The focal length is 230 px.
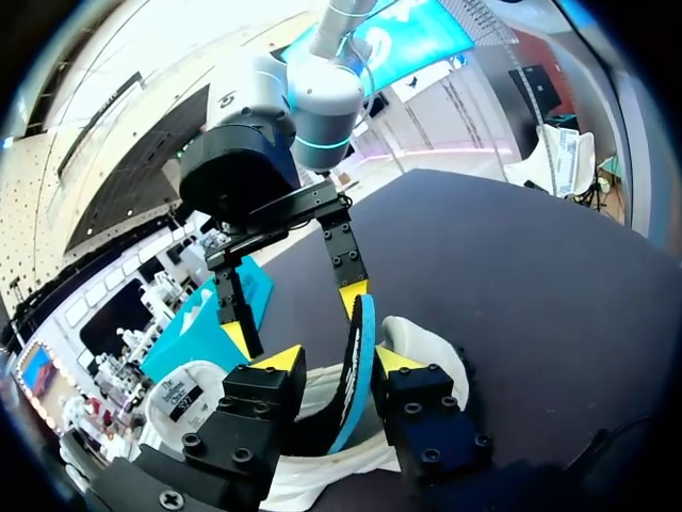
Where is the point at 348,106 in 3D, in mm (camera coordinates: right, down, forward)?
(13, -194, 235)

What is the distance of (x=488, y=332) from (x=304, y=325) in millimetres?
306

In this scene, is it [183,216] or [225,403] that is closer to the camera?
[225,403]

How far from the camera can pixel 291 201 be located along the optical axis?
16.2 cm

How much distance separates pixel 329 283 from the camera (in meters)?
0.476

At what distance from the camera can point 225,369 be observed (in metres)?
0.339

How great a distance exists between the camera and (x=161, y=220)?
5.674 meters

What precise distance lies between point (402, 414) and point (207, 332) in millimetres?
388

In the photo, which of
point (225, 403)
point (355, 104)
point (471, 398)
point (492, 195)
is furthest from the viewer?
point (492, 195)

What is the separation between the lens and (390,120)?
426.9cm

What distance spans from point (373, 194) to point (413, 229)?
0.457 metres

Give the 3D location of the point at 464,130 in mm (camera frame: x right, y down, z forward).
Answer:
(2005, -2093, 2763)

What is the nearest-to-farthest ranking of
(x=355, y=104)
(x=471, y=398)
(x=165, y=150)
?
(x=471, y=398), (x=355, y=104), (x=165, y=150)

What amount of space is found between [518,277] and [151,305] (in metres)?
5.960

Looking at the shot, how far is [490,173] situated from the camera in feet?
6.775

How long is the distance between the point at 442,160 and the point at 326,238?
4.086 m

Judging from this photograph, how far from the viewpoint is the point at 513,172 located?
0.945 meters

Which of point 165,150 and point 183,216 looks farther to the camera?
point 183,216

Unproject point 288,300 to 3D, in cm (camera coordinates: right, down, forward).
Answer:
(-12.2, 9.3, 52.7)

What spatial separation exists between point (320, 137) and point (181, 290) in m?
6.594

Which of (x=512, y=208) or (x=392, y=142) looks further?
(x=392, y=142)

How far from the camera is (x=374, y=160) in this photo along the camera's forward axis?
548.8 cm

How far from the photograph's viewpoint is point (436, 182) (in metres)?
0.586
